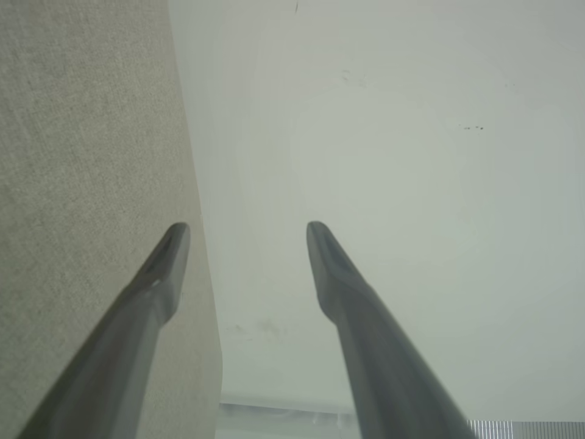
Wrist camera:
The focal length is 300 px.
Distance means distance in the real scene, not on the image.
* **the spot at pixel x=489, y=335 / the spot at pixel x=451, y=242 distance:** 40.1 cm
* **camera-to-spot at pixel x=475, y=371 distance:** 95.7 cm
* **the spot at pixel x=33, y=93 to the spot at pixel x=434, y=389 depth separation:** 6.8 cm
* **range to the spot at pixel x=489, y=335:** 93.9 cm
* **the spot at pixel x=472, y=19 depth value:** 49.1 cm
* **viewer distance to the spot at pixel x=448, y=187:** 66.4 cm
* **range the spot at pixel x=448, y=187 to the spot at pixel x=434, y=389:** 68.3 cm
